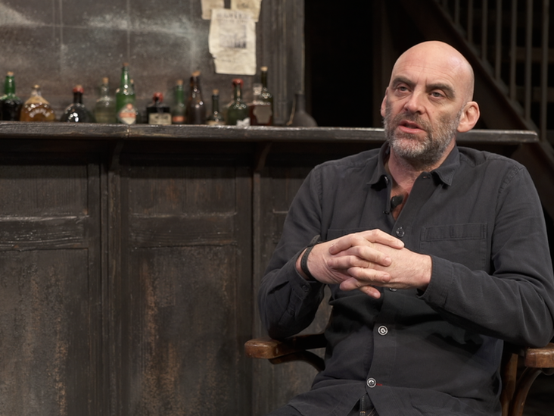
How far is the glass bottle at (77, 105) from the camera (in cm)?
682.8
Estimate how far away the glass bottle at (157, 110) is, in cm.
710.2
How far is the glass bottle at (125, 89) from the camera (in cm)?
702.3
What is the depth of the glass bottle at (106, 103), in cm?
704.3
